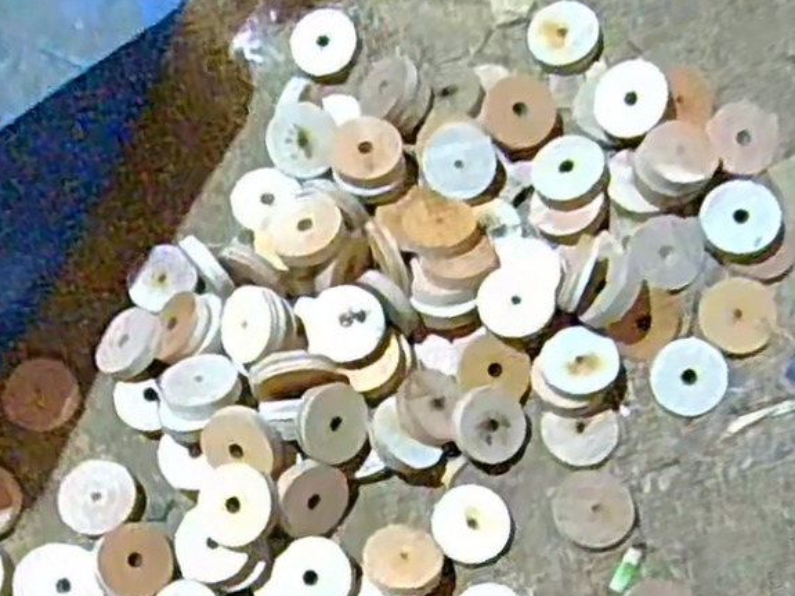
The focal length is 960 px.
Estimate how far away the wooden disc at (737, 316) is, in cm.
64.9
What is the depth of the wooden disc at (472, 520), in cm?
63.1
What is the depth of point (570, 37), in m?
0.695
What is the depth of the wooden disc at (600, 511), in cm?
63.1
